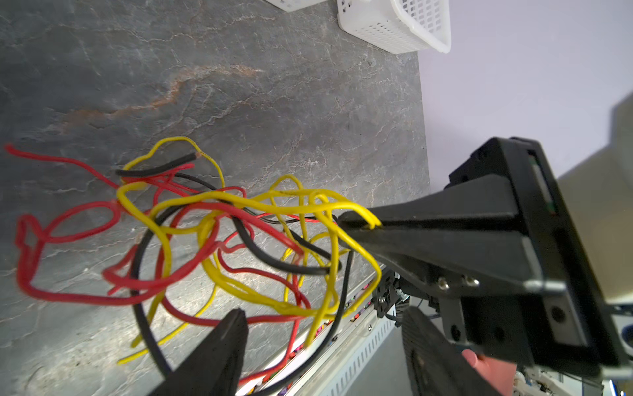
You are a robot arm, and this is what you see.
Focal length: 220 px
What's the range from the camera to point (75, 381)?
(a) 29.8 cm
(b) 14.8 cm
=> b
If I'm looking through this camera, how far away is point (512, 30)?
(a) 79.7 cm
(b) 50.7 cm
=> b
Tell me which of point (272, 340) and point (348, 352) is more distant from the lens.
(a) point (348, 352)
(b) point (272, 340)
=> a
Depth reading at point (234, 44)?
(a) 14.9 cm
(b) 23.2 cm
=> b
